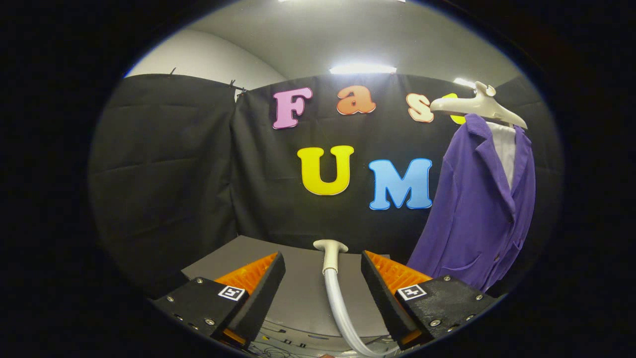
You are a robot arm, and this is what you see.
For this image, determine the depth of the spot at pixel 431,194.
The spot at pixel 431,194 has a depth from the camera of 760 millimeters.

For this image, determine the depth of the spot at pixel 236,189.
The spot at pixel 236,189 has a depth from the camera of 886 millimeters.

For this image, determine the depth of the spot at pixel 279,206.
The spot at pixel 279,206 has a depth from the camera of 899 millimeters.

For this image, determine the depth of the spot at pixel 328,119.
The spot at pixel 328,119 has a depth from the camera of 856 millimeters.

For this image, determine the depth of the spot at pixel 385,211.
The spot at pixel 385,211 has a depth from the camera of 838 millimeters.

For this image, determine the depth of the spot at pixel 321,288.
The spot at pixel 321,288 has a depth from the camera of 294 millimeters.

